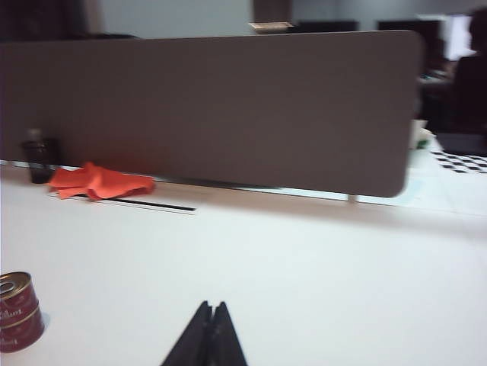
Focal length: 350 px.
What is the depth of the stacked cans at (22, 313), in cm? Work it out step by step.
Real span ≈ 8.7 cm
Endpoints: (22, 271), (22, 348)
Apparent span = 348 - 271 = 77 px
Depth = focal length * real span / apparent span = 350 * 8.7 / 77 = 39.5 cm
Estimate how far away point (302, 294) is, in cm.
48.4
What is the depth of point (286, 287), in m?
0.499
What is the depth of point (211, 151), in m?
0.828
